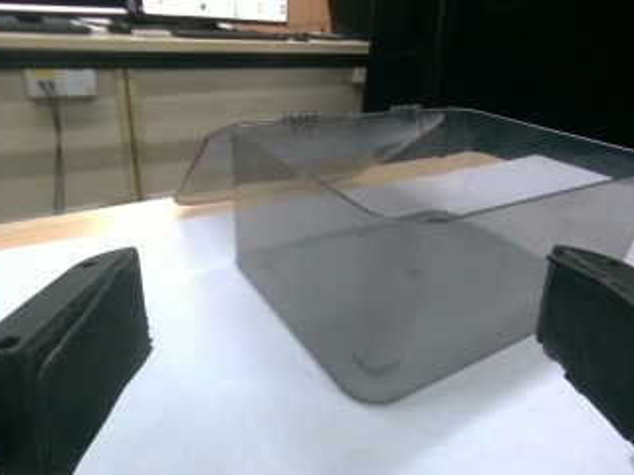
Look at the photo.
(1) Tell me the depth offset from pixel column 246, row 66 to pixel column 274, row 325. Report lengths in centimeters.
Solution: -83.8cm
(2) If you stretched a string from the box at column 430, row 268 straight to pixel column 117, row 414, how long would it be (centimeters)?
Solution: 15.2cm
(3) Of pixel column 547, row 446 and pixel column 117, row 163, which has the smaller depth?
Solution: pixel column 547, row 446
